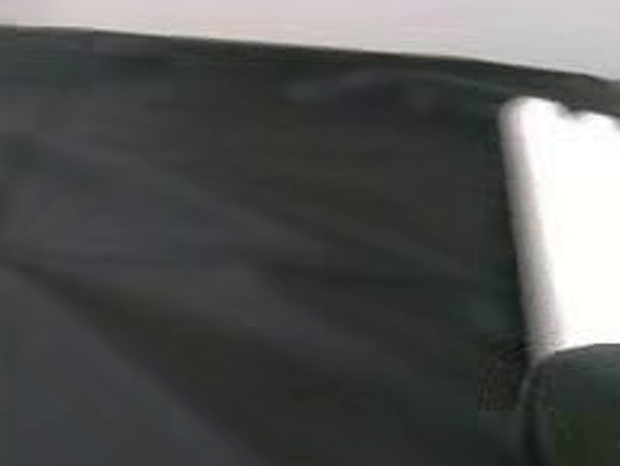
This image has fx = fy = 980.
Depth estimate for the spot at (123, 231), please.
16.5 inches or so.
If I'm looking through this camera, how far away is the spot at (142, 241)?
Estimated at 16.3 inches.
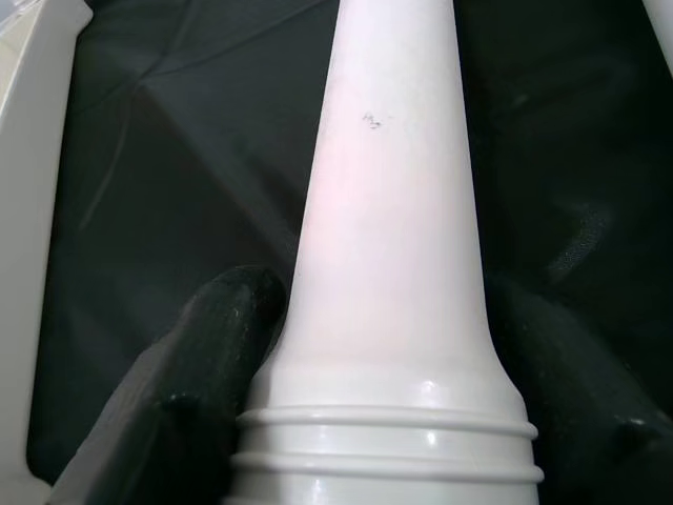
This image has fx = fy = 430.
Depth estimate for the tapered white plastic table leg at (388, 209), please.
3.1 inches or so.
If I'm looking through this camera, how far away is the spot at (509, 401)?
Estimated at 2.5 inches.
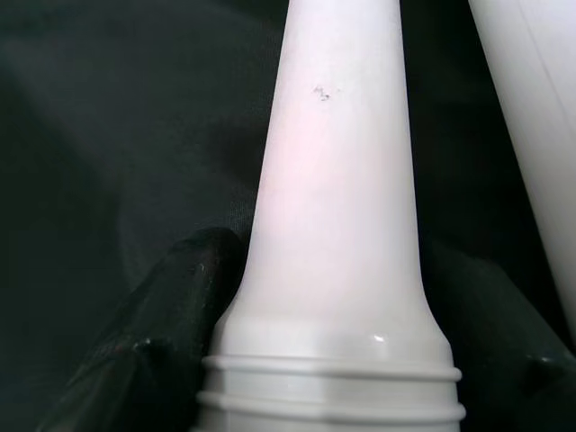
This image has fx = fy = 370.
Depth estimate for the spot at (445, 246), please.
3.1 inches or so.
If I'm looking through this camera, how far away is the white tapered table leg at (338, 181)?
Estimated at 3.0 inches.
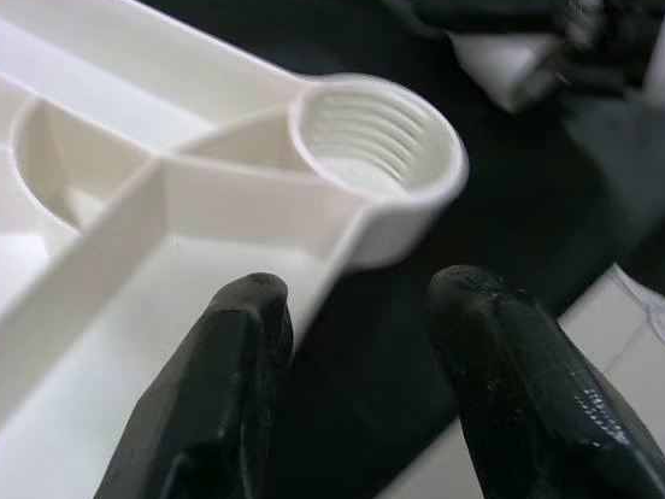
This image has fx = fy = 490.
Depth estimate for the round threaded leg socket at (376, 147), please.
7.2 inches or so.
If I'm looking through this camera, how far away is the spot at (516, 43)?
Estimated at 7.7 inches.
